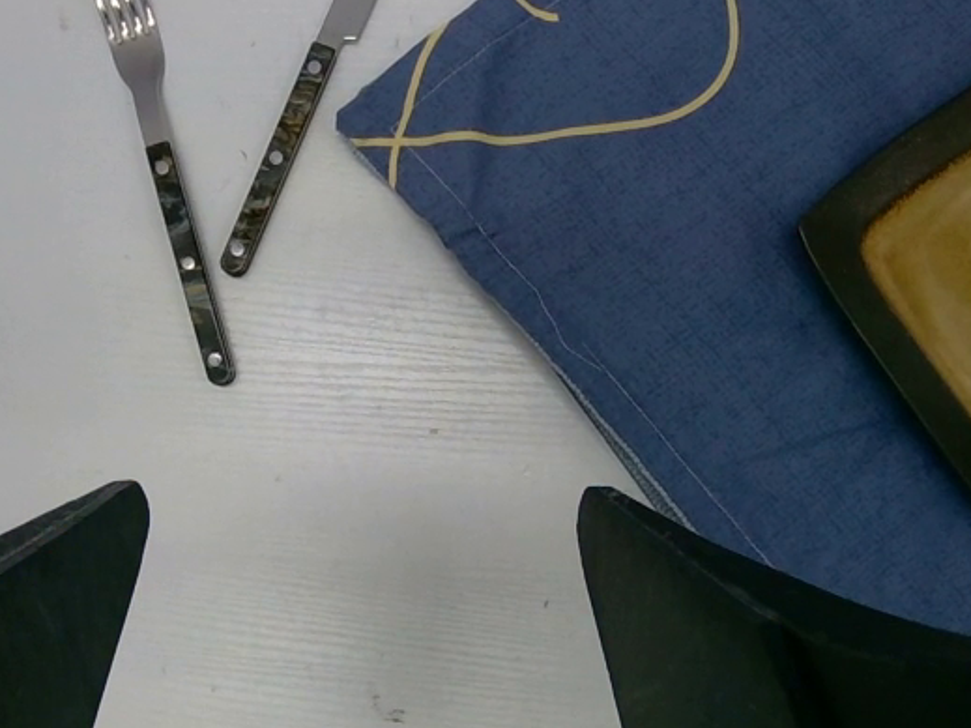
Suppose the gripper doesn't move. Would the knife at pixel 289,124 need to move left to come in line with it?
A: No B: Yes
A
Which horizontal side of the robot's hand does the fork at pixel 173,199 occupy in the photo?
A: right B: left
B
